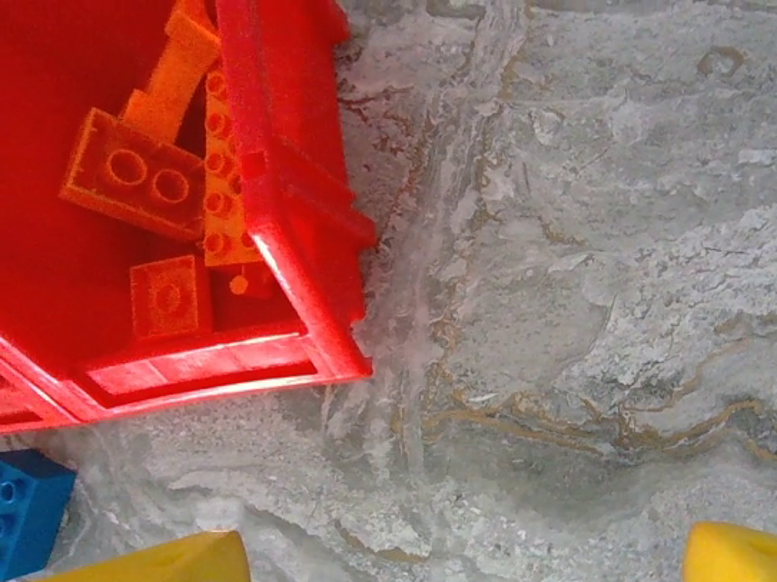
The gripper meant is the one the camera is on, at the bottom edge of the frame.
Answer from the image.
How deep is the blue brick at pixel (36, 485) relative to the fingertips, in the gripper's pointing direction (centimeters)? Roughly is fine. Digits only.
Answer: 12
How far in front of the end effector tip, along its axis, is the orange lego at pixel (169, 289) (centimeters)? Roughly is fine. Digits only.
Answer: 15
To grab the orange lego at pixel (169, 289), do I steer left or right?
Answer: left
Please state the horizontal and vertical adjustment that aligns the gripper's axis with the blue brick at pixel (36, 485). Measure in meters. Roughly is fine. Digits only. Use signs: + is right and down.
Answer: (-0.18, 0.09)
